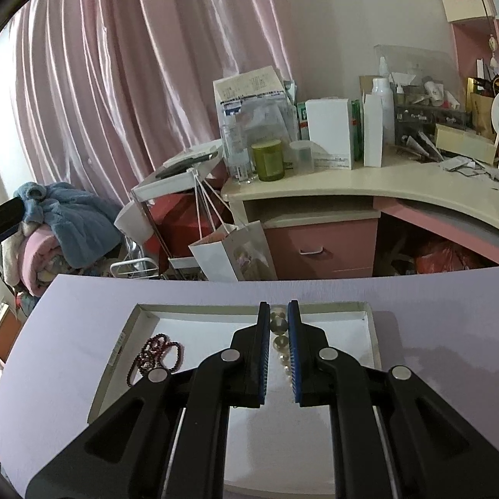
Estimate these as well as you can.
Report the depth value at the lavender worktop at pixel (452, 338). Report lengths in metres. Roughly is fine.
Approx. 0.19 metres.

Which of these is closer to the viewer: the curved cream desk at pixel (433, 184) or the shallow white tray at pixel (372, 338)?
The shallow white tray.

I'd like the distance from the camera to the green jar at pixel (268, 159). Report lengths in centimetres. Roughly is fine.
Approx. 55 centimetres.

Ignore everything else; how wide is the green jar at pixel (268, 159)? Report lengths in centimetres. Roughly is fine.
Approx. 8 centimetres.

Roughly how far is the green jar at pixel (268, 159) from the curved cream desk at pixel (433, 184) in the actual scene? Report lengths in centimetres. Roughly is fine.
Approx. 41 centimetres.

